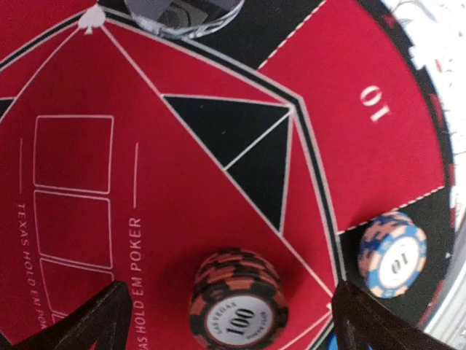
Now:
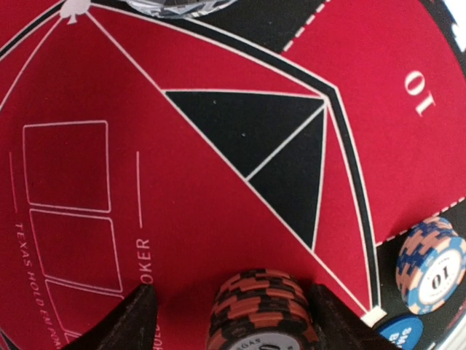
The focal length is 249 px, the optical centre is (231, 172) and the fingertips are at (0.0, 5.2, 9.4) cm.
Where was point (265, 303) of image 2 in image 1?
[238, 270]
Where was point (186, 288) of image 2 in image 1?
[170, 263]
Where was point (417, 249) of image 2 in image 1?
[375, 236]
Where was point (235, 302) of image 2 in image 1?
[213, 270]
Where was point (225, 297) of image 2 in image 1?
[205, 269]
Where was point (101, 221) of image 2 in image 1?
[100, 201]
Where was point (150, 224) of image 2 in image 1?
[142, 205]
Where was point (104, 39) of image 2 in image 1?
[115, 49]
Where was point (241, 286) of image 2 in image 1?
[218, 259]
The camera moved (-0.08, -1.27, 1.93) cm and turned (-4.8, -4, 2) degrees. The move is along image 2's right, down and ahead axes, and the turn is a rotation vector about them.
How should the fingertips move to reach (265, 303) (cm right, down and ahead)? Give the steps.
Same point in image 1: (238, 270)
Lens distortion: too large to triangulate
Estimated depth: about 7.5 cm
Right of the camera: about 1.1 cm
Down from the camera: about 4.4 cm
Offset = (right, down, depth) - fingertips = (1.1, 4.4, 7.5) - (0.0, 5.2, 9.4) = (1.1, -0.8, -1.9) cm
Between the fingers? maybe
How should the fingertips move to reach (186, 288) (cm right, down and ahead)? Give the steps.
Same point in image 1: (170, 263)
Lens distortion: large, but it has little effect on this depth
Without the rotation = (170, 263) rotated by (4.8, 4, -2) degrees = (192, 241)
Parallax in y = 241 - 288 = -47 px
Pixels from centre = 241 - 172 = 69 px
Depth = (focal length * move down - pixels from centre * move ahead) / parallax = (249 * (-1.27) - 69 * 1.93) / (-47) = (-316.23 - 133.17) / (-47) = -449.4 / (-47) = 9.6 cm
Right of the camera: about -1.9 cm
Down from the camera: about 4.9 cm
Offset = (right, down, depth) - fingertips = (-1.9, 4.9, 9.6) - (0.0, 5.2, 9.4) = (-1.9, -0.3, 0.2) cm
Between the fingers? yes
